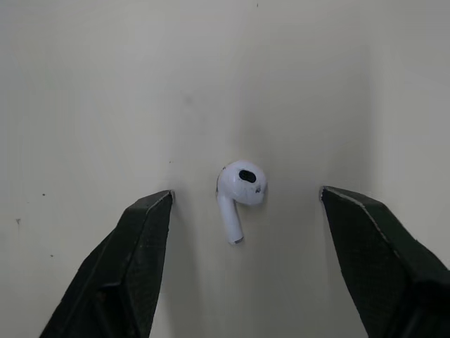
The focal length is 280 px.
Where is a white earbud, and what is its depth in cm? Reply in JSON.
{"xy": [241, 181], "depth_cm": 9.7}
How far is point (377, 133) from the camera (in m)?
0.10
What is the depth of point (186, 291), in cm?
10.7
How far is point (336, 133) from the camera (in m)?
0.10
